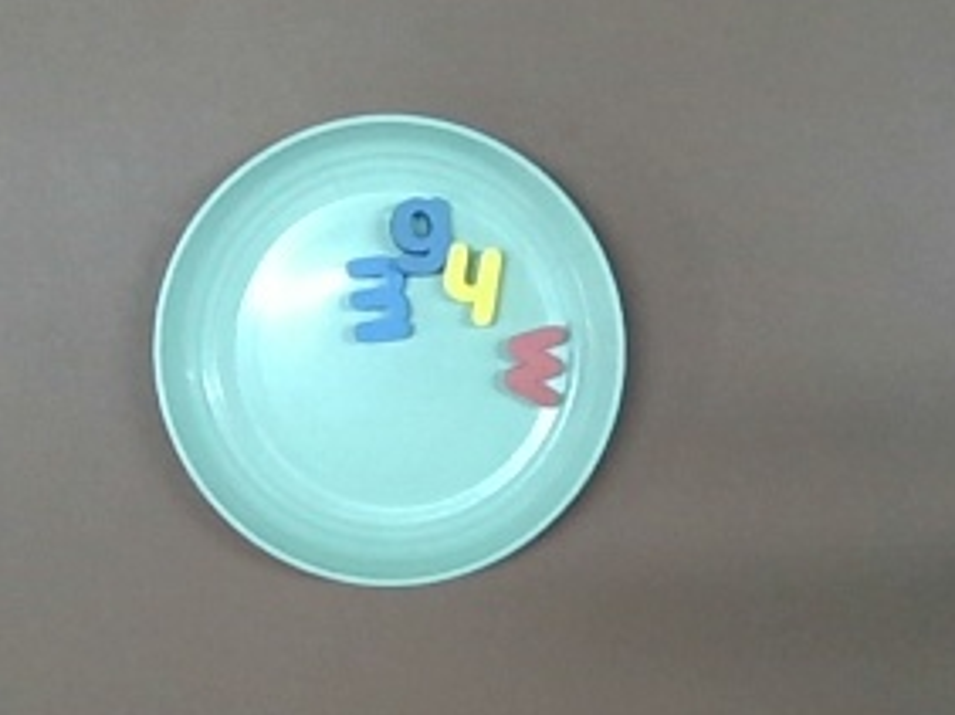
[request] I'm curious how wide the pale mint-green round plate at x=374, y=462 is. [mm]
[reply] 200 millimetres
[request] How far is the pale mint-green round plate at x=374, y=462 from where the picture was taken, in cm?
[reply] 57.9 centimetres
